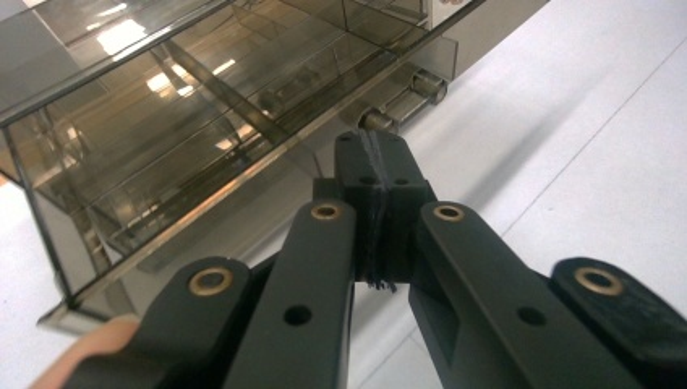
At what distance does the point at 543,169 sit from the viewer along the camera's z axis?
186mm

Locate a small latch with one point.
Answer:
[405,93]

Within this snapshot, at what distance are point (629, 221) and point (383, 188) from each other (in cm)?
14.2

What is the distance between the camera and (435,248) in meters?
0.07

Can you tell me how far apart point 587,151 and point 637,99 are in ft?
0.17

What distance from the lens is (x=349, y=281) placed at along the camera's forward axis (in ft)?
0.21

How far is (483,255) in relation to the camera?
6.7 cm

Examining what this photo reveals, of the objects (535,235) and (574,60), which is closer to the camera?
(535,235)

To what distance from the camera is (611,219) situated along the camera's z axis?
0.533ft

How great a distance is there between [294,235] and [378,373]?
0.10 metres

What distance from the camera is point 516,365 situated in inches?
1.86

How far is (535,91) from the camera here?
0.727 feet

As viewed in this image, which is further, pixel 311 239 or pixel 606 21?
pixel 606 21

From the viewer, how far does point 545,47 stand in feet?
0.80

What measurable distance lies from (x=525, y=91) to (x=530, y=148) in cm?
5.0

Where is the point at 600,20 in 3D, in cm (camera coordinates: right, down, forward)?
(18.4, -12.5, 25.0)

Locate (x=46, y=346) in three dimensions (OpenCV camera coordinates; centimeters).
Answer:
(-15.4, 7.8, 18.1)

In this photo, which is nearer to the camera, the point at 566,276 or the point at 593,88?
the point at 566,276
